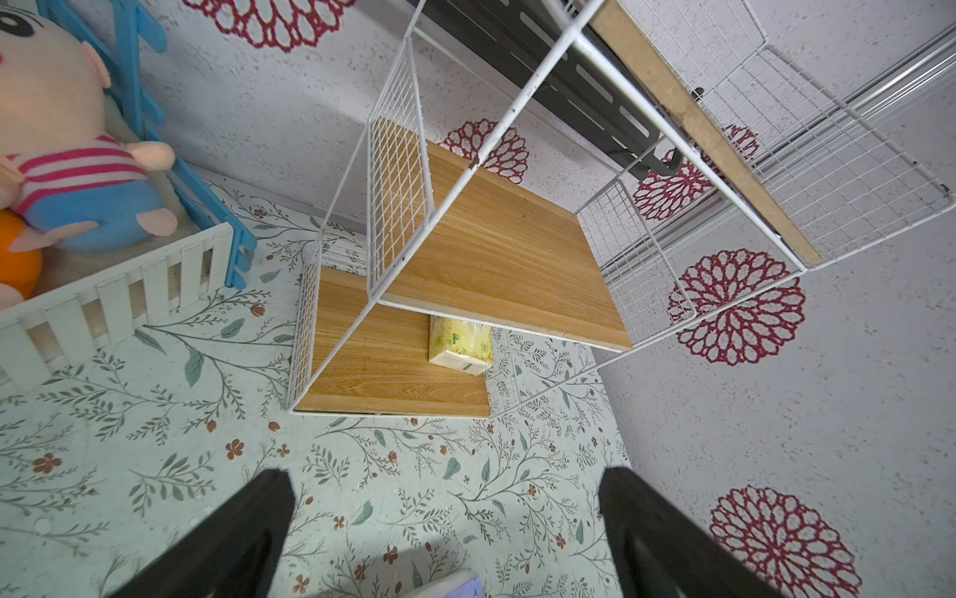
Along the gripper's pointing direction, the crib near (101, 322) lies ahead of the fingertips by 0.186 m.
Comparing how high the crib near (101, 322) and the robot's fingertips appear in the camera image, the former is higher.
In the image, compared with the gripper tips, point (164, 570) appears lower.
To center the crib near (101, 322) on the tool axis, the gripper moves 0.306 m left and 0.062 m down.
